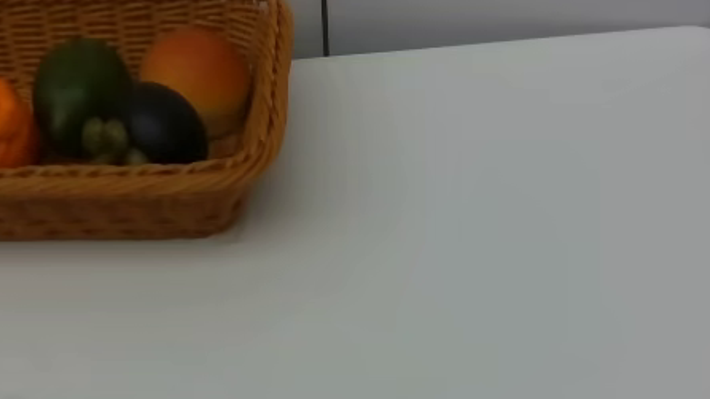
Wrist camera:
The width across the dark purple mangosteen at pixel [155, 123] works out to 4.2 centimeters.
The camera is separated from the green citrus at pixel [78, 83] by 55.8 centimeters.
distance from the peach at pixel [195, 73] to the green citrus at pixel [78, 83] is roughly 6.7 centimeters
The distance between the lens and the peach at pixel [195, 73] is 57.2 centimeters.
